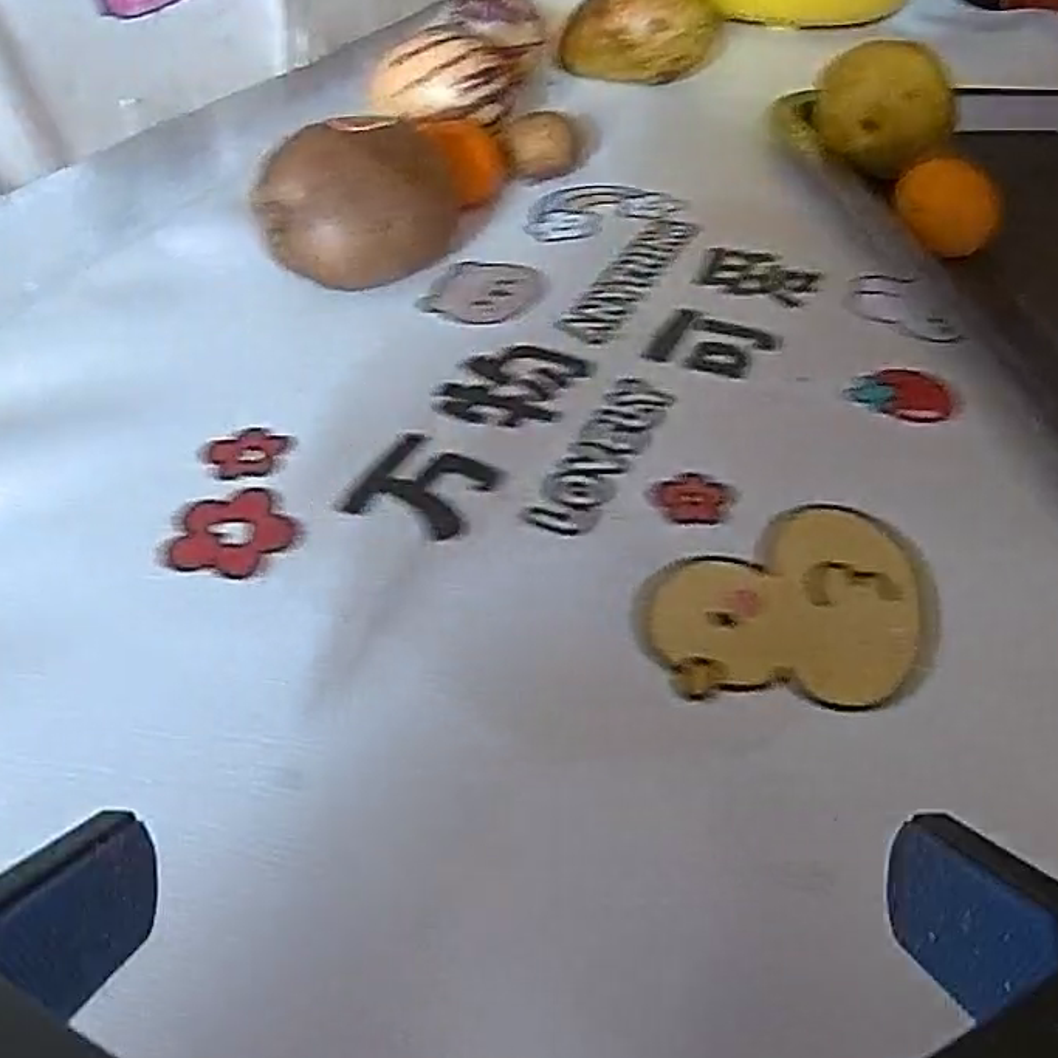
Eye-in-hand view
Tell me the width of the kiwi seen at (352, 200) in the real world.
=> ~5.9 cm.
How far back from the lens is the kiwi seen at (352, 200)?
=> ~31.3 cm.
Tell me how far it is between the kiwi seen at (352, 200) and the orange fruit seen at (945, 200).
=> ~19.0 cm.
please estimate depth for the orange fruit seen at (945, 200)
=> ~34.7 cm.
